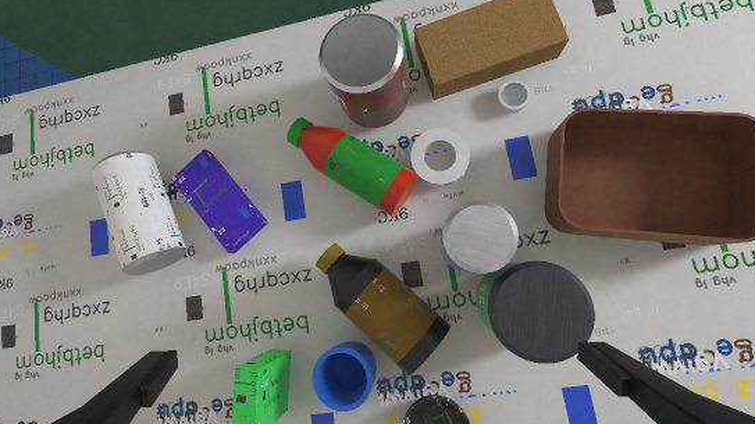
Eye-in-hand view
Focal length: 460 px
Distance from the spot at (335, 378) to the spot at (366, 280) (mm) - 116 mm
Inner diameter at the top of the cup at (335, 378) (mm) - 44 mm
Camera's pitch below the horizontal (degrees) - 80°
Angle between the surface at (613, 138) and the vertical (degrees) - 90°
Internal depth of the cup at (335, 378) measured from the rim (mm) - 52 mm
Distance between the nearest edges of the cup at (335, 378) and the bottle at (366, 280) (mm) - 11 mm
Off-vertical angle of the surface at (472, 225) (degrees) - 90°
